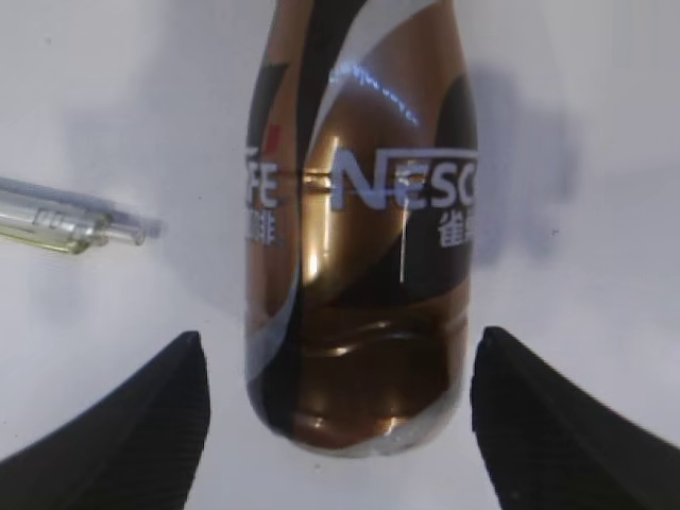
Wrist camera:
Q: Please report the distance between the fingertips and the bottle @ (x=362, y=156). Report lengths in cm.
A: 4.4 centimeters
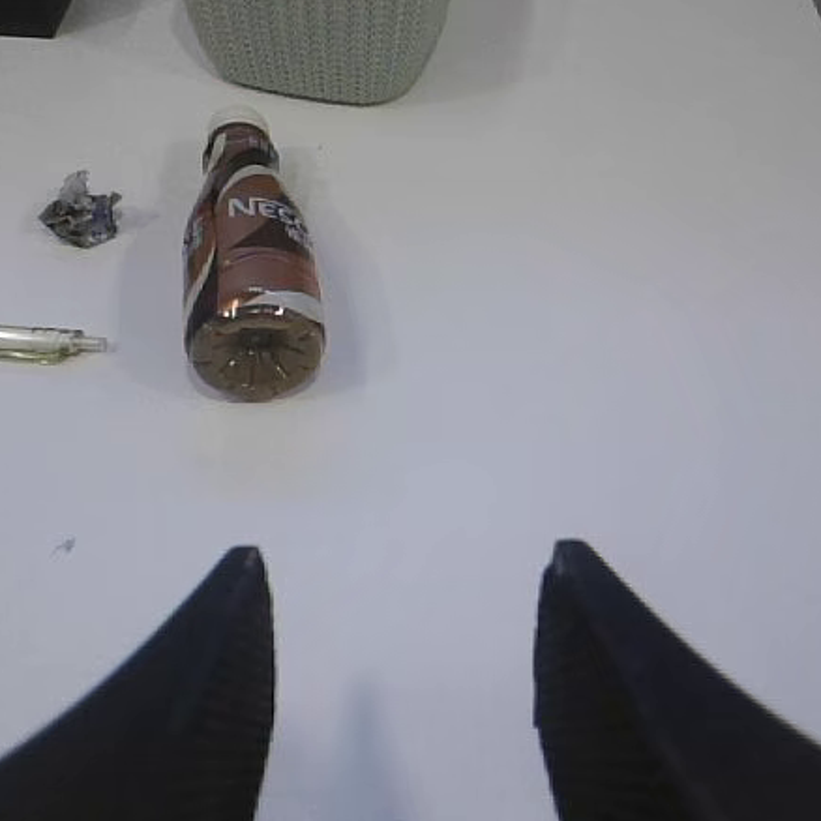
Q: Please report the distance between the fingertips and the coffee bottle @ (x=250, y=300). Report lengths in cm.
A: 25.6 centimeters
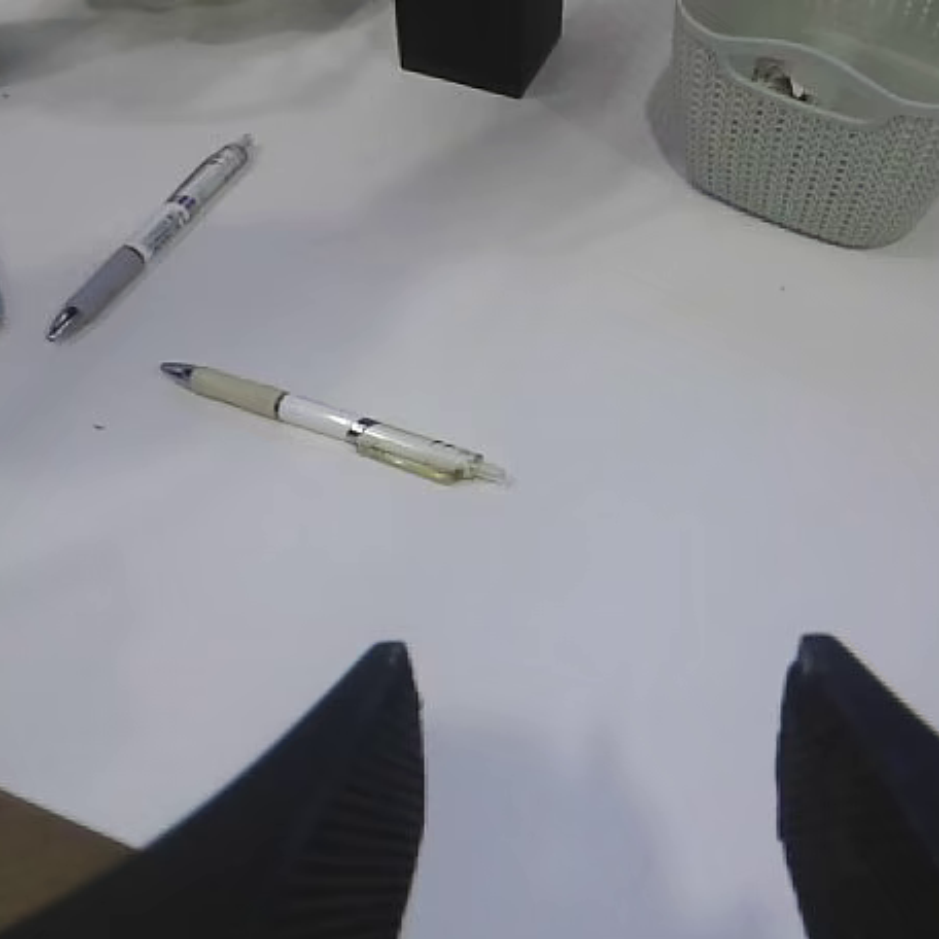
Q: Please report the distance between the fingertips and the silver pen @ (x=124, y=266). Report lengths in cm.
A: 40.3 centimeters
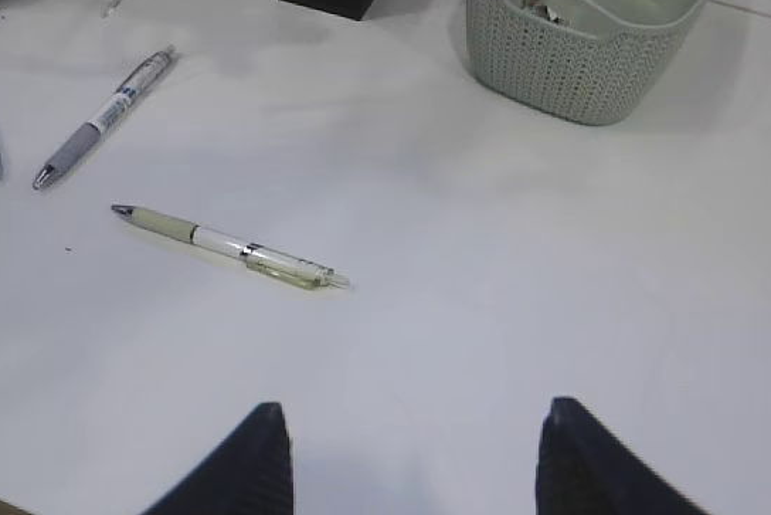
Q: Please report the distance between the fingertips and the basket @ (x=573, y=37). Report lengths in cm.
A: 37.1 centimeters
